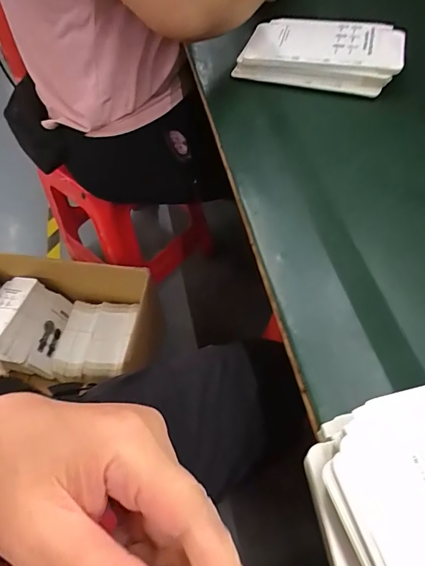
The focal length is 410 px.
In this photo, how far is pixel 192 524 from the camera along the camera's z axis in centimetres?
15.4

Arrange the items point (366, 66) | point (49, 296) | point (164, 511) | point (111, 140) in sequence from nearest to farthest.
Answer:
point (164, 511), point (366, 66), point (111, 140), point (49, 296)

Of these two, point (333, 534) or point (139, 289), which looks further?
point (139, 289)

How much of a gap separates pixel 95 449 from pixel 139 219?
125.2 centimetres

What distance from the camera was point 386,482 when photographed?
23.7cm

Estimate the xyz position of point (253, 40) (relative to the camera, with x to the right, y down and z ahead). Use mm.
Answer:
(58, -345, 579)

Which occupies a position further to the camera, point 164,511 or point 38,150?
point 38,150

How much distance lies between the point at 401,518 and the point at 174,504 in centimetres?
14.6

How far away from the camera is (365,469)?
24.3cm

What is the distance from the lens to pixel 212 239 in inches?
50.77

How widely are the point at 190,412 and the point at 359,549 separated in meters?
0.265

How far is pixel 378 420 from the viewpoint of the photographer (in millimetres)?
253

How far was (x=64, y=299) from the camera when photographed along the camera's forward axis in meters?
1.113

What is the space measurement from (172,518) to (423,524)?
0.152 m

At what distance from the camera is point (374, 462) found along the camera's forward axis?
24.3 cm

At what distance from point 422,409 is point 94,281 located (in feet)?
2.907

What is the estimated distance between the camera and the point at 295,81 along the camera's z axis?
1.741 ft

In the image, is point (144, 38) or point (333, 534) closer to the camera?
point (333, 534)

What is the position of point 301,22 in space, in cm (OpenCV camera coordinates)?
(12.4, -36.4, 57.0)

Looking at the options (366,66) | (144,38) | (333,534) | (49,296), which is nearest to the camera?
(333,534)

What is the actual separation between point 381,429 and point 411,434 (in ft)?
0.056

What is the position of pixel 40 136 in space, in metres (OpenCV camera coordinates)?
(-0.314, -0.267, 0.745)

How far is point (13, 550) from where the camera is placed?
15.1cm
